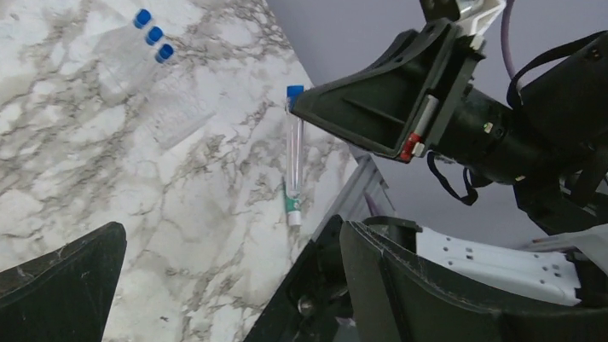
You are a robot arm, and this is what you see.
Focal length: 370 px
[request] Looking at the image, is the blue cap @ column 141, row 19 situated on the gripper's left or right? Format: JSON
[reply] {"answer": "left"}
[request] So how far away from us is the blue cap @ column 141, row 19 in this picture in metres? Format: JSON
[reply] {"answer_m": 0.352}
